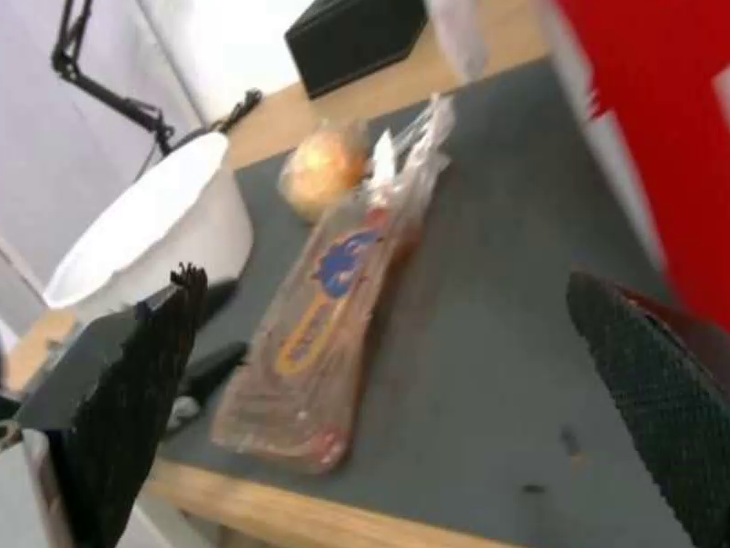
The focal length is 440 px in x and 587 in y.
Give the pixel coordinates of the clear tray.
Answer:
[316, 339]

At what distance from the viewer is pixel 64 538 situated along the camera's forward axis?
2.51 inches

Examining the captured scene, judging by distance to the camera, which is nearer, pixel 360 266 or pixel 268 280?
pixel 360 266

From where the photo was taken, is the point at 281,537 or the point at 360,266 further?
the point at 360,266

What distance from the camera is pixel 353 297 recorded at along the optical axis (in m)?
0.309

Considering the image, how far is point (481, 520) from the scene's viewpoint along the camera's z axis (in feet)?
0.695

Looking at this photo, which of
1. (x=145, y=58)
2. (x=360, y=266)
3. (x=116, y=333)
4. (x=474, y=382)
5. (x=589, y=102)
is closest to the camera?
(x=116, y=333)

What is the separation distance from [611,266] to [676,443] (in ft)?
0.666

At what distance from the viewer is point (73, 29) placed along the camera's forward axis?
83.1cm

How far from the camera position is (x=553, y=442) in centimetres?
21.9

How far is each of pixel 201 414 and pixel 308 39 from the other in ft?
1.686

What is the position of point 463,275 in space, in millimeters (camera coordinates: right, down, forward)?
(71, 1, 320)

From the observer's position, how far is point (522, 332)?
0.876 feet

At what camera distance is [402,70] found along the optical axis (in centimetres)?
64.0

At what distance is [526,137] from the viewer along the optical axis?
388 millimetres

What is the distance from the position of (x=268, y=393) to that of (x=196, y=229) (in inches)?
7.10

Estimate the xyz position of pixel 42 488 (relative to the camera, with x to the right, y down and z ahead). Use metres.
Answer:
(-0.047, 0.023, 0.061)
